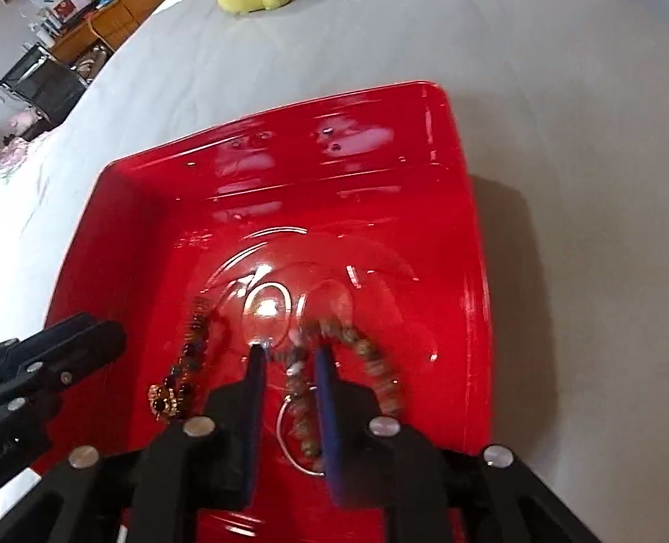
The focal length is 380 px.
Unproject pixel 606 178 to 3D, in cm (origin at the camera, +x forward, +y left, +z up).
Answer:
(19.2, -18.0, 5.8)

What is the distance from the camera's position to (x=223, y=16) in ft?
1.57

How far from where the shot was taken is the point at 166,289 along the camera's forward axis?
0.26 meters

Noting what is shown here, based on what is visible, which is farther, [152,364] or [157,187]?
[157,187]

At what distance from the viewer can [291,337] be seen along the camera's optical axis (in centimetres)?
21.0

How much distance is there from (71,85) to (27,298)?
211.0 cm

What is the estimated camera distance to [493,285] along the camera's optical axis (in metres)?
0.19

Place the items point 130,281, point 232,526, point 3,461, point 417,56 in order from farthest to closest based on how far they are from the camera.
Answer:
point 417,56, point 130,281, point 232,526, point 3,461

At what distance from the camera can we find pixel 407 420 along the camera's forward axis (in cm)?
17.2

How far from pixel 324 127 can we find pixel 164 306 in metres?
0.17

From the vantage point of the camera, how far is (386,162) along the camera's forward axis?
0.23 meters

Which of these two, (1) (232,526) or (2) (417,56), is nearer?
(1) (232,526)

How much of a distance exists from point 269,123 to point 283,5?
363mm

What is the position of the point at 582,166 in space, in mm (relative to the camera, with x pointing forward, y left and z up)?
(201, -166, 67)

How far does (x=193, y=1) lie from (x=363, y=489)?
34.02 inches

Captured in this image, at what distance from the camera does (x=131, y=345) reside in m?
0.24

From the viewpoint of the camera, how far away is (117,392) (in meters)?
0.23

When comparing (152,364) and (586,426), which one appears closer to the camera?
(586,426)

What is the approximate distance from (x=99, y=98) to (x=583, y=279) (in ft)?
2.25

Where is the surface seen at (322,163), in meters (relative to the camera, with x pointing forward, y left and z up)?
(0.234, 0.007, 0.069)

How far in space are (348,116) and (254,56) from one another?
0.25 metres

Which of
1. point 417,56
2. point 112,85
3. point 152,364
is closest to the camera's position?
point 152,364

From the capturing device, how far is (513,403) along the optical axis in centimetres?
15.9
